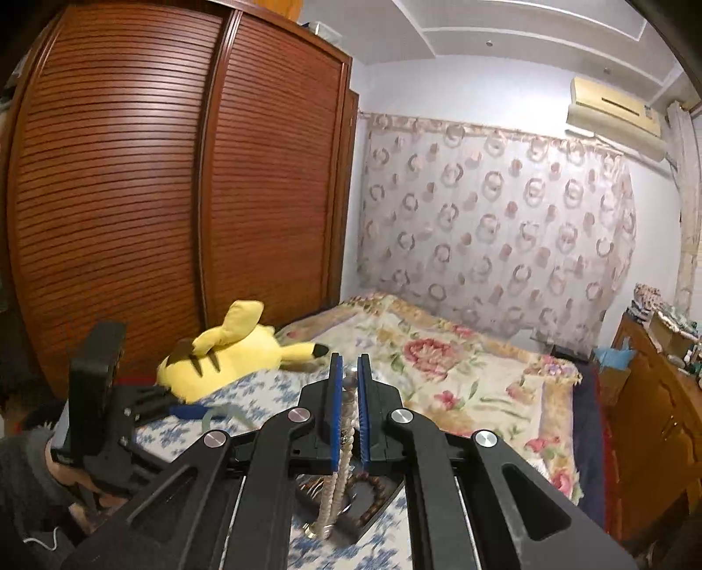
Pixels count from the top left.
depth to the point at (264,222):
1.03 m
depth of the point at (535,252):
1.62 m
the point at (380,251) z-depth:
2.34 m
point-to-point distance the point at (333,239)–the point at (369,278):
1.07 m
sensor-to-point at (369,278) distance:
2.48 m
distance the point at (264,222) to the point at (396,80):
1.96 m
